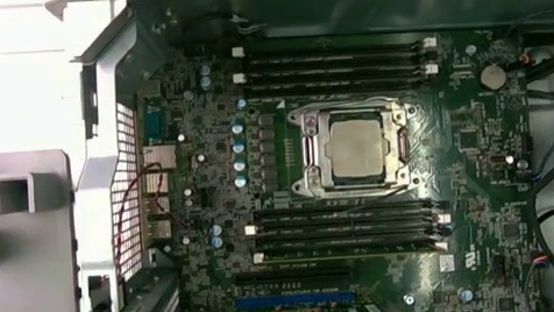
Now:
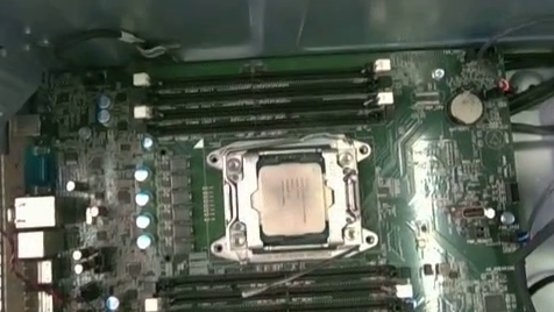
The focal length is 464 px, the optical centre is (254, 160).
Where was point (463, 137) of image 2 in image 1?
[489, 101]
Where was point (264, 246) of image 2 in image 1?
[335, 185]
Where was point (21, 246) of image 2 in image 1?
[149, 184]
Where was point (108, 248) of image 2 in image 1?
[209, 188]
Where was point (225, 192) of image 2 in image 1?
[303, 143]
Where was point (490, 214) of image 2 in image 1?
[510, 160]
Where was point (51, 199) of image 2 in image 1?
[173, 147]
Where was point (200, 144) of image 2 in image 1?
[282, 105]
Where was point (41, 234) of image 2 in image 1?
[164, 175]
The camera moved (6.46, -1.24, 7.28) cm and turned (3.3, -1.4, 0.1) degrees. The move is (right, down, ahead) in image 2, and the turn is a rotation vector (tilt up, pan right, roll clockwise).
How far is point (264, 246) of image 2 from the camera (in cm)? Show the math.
Same point in image 1: (335, 185)
Lens distortion: small
With the camera's turn undone = (335, 185) rotated by (-3.3, 1.4, -0.1) degrees = (347, 212)
Parallax in x = 347 - 264 = 83 px
Pixels from centre = 347 - 254 = 93 px
Depth = (focal length * move right - pixels from centre * move ahead) / parallax = (464 * 6.46 - 93 * 7.28) / 83 = (2997.44 - 677.04) / 83 = 2320.4 / 83 = 28.0 cm
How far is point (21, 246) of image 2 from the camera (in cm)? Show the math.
Same point in image 1: (149, 184)
Lens distortion: small
With the camera's turn undone = (149, 184) rotated by (-3.3, 1.4, -0.1) degrees = (160, 211)
Parallax in x = 160 - 21 = 139 px
Pixels from centre = 160 - 254 = -94 px
Depth = (focal length * move right - pixels from centre * move ahead) / parallax = (464 * 6.46 - (-94) * 7.28) / 139 = (2997.44 - (-684.32)) / 139 = 3681.76 / 139 = 26.5 cm
